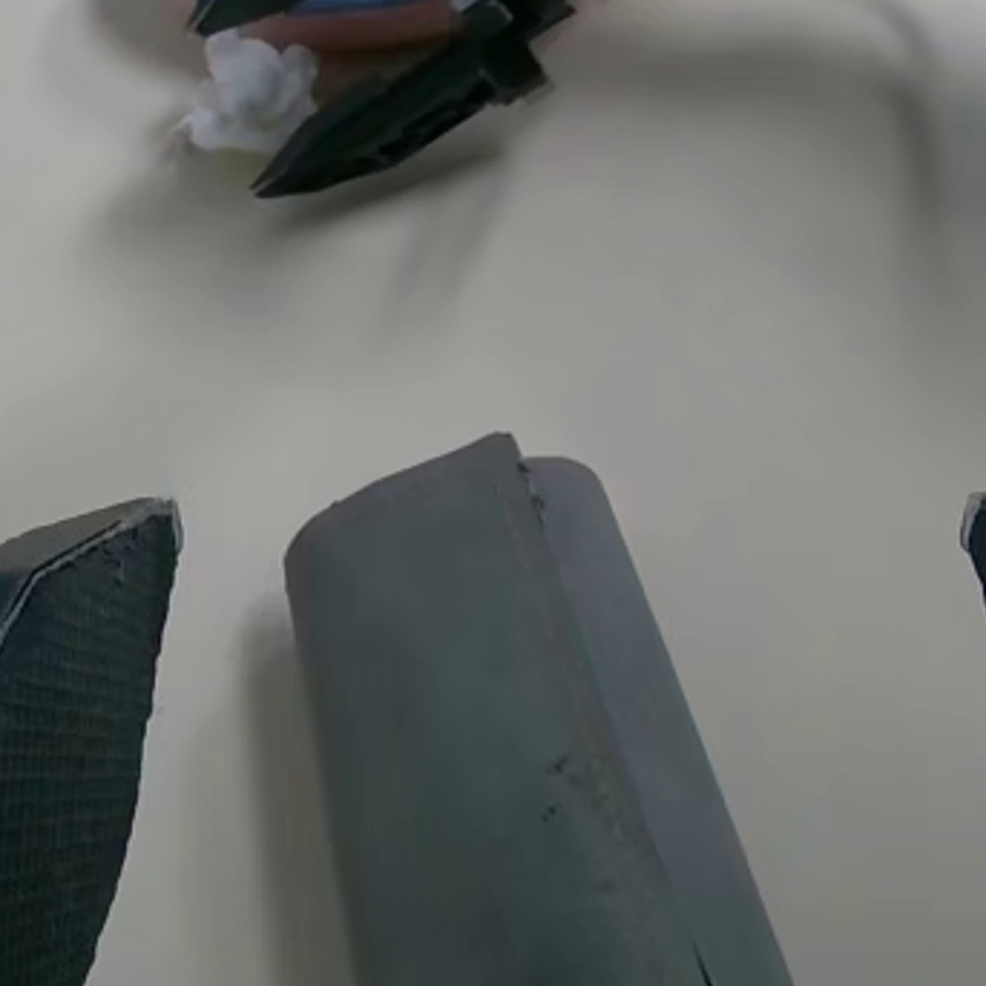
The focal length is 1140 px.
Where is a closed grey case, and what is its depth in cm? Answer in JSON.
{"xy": [544, 823], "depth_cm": 16.3}
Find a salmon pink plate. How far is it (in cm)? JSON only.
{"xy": [369, 21], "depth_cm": 33.3}
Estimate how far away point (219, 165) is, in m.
0.335
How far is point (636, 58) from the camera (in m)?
0.335
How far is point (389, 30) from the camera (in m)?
0.335
